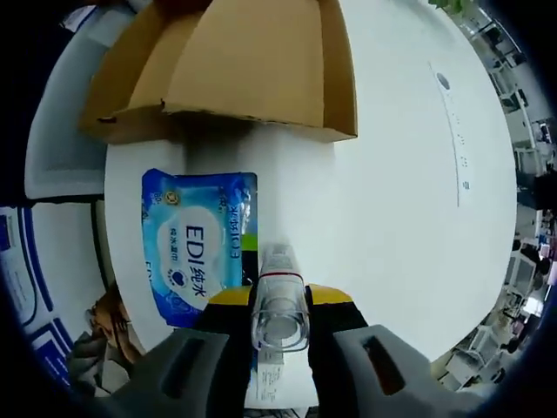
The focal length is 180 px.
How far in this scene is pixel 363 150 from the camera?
0.189 m

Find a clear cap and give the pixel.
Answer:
(280, 304)

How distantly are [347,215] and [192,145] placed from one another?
0.190 metres

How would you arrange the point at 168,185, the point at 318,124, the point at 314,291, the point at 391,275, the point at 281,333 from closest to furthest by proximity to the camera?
the point at 281,333, the point at 314,291, the point at 168,185, the point at 318,124, the point at 391,275

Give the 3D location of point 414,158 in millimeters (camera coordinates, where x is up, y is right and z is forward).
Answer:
(64, 182, 191)

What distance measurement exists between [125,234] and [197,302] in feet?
0.472

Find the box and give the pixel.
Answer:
[234, 60]

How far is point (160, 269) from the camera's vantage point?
157 millimetres

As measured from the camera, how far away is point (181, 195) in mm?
151

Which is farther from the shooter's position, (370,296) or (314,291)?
(370,296)

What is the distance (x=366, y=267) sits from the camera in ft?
0.643

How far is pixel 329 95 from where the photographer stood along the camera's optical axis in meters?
0.162

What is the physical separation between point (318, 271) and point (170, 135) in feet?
0.772

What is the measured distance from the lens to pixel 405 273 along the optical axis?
0.199 metres

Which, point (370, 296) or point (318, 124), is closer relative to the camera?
point (318, 124)

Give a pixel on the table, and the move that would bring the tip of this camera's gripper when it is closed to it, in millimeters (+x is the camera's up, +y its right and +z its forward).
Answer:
[392,219], offset (40, 128, 67)

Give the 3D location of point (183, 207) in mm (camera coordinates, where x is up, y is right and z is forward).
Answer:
(-1, -88, 152)

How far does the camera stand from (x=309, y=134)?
0.613 ft

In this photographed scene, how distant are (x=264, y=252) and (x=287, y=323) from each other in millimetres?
118

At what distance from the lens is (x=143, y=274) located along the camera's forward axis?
0.621 ft
